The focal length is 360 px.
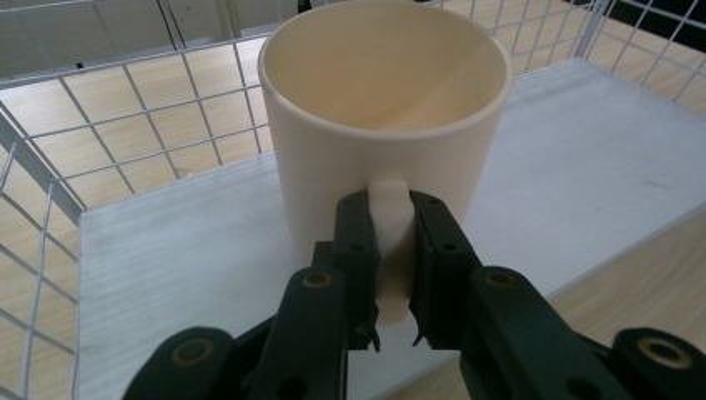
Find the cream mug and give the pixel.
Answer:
(383, 125)

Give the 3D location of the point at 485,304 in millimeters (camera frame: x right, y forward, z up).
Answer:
(24, 64, -19)

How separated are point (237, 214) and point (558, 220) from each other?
17.0 cm

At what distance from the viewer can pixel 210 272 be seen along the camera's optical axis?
16.8cm

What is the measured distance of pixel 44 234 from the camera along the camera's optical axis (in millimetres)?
156

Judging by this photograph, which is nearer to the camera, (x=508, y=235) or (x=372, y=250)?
(x=372, y=250)

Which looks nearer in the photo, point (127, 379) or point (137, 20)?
point (127, 379)

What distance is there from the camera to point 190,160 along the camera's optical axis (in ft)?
0.785

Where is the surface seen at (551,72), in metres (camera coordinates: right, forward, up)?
(0.169, 0.302, 0.107)

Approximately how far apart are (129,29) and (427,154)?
147.5 cm

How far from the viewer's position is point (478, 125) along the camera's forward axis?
3.74 inches

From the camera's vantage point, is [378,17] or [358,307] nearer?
[358,307]

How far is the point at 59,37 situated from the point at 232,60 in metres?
1.391

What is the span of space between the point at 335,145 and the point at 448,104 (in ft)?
0.328

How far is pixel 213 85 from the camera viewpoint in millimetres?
309

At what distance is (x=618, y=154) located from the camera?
0.226 m

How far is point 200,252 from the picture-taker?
0.577 feet

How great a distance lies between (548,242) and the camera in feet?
0.586
